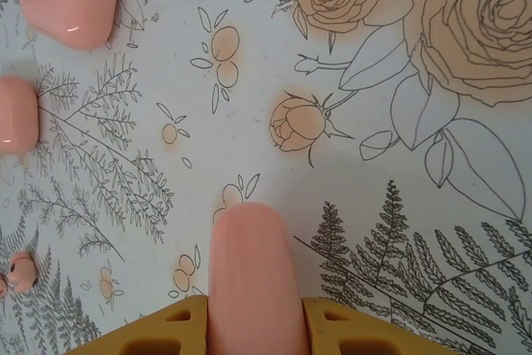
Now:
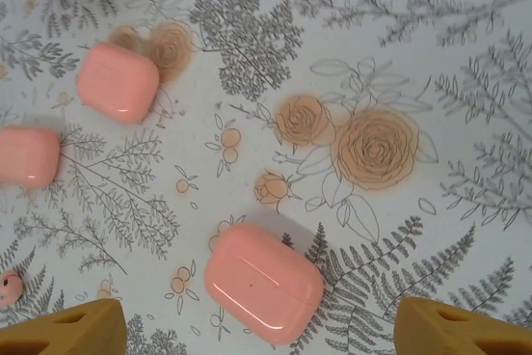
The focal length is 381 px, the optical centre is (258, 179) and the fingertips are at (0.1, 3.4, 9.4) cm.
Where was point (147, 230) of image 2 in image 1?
[138, 201]
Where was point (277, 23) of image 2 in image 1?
out of view
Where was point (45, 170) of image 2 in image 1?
[23, 130]
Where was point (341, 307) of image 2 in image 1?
[442, 342]
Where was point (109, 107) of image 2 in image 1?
[58, 28]
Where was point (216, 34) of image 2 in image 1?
out of view
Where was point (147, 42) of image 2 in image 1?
out of view
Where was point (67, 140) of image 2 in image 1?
[43, 87]
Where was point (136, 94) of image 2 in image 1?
out of view
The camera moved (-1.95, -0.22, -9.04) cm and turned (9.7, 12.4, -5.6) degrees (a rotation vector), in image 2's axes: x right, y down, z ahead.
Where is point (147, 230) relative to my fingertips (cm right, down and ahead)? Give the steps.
Match in image 1: (138, 201)
Lens distortion: small
With the camera's turn undone = (138, 201) rotated by (-9.7, -12.4, 5.6) degrees = (30, 255)
Shift in x = 30 - 147 = -117 px
Pixels from centre = 30 - 258 = -228 px
Depth = (focal length · move right - pixels from centre · move ahead) / shift = (381 · (-1.95) - (-228) · (-9.04)) / (-117) = (-742.95 - 2061.12) / (-117) = -2804.07 / (-117) = 24.0 cm
Right of the camera = (x - centre x) · depth / focal length = (147 - 258) · 24.0 / 381 = -7.0 cm
Down from the camera = (y - centre y) · depth / focal length = (230 - 179) · 24.0 / 381 = 3.2 cm
From the fingertips = (right, down, depth) - fingertips = (-7.0, 3.2, 24.0) - (0.1, 3.4, 9.4) = (-7.1, -0.2, 14.6) cm
Is that point where the fingertips would close? no
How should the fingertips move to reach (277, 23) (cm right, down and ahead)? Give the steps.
Match in image 1: out of view, so can't triangulate
Depth ≈ 21.2 cm
Right of the camera = (x - centre x) · depth / focal length = (277 - 258) · 21.2 / 381 = 1.1 cm
Down from the camera = (y - centre y) · depth / focal length = (23 - 179) · 21.2 / 381 = -8.7 cm
From the fingertips = (right, down, depth) - fingertips = (1.1, -8.7, 21.2) - (0.1, 3.4, 9.4) = (1.0, -12.1, 11.8) cm
Is that point where the fingertips would close? no
